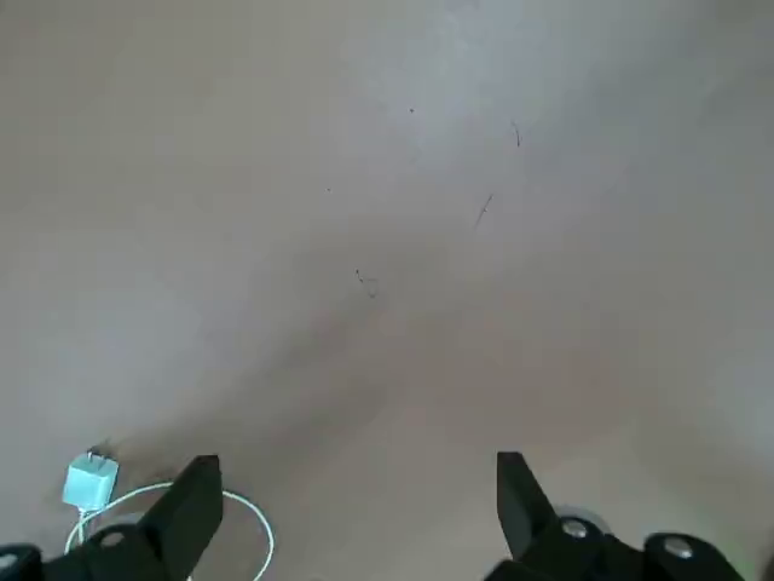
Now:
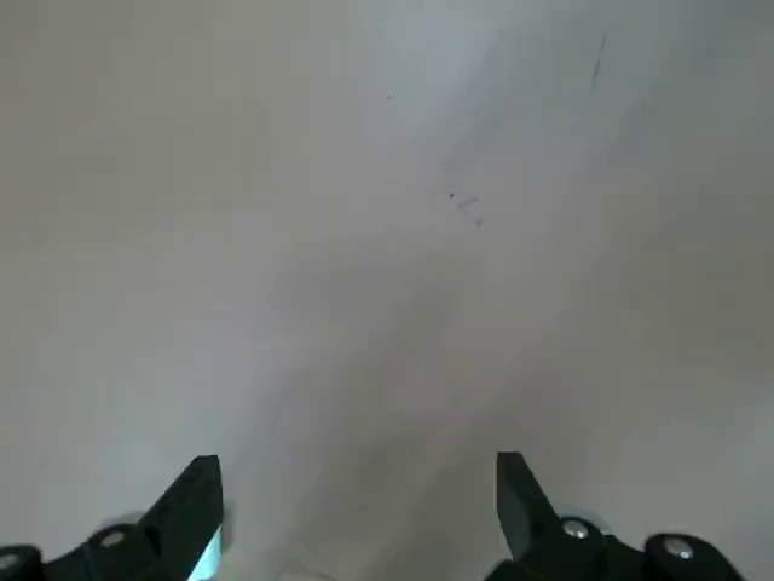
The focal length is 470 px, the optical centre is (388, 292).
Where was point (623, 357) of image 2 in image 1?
[454, 422]
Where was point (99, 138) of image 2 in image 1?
[99, 155]
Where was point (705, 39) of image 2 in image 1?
[559, 215]
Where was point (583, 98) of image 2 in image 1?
[467, 231]
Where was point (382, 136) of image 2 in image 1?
[316, 216]
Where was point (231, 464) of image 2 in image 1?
[138, 427]
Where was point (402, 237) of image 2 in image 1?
[312, 293]
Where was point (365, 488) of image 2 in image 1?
[239, 471]
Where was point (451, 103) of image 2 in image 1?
[372, 207]
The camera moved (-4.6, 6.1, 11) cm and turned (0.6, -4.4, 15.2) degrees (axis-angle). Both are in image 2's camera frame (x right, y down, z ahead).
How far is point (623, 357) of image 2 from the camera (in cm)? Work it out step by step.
In image 1: (454, 422)
Lens distortion: small
With the camera's turn undone = (454, 422) rotated by (-0.6, 4.4, -15.2) degrees = (524, 402)
Shift in x = 524 - 623 = -99 px
Pixels from centre = 524 - 388 = 136 px
Depth = (focal length × move right - pixels from centre × move ahead) / shift = (470 × (-4.6) - 136 × 11) / (-99) = (-2162 - 1496) / (-99) = -3658 / (-99) = 36.9 cm
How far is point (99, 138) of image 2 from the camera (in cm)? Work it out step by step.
In image 1: (99, 155)
Lens distortion: small
With the camera's turn undone = (99, 155) rotated by (-0.6, 4.4, -15.2) degrees = (123, 238)
Shift in y = 238 - 138 = 100 px
Pixels from centre = 238 - 292 = -54 px
Depth = (focal length × move down - pixels from centre × move ahead) / shift = (470 × 6.1 - (-54) × 11) / 100 = (2867 - (-594)) / 100 = 3461 / 100 = 34.6 cm
